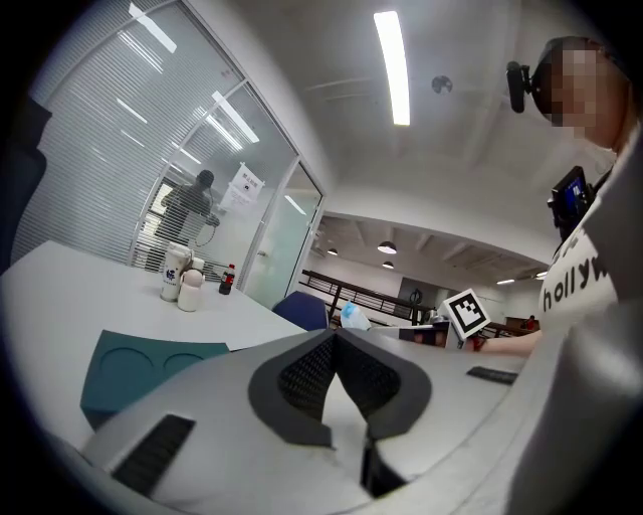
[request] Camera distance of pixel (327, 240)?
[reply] The picture puts pixel (327, 240) at a depth of 5.19 meters.
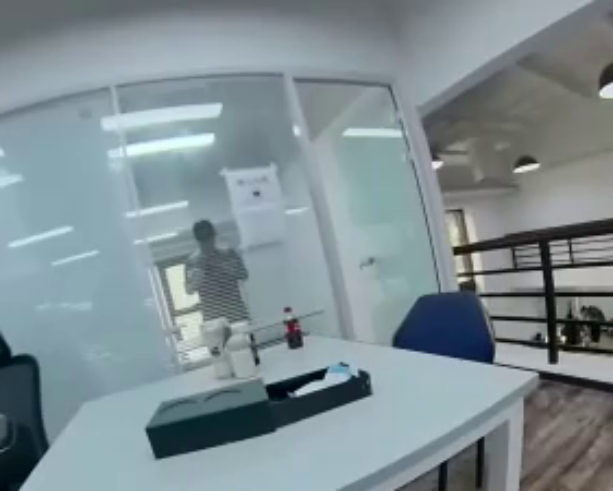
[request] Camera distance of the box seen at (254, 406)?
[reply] The picture puts the box seen at (254, 406) at a depth of 0.53 meters.
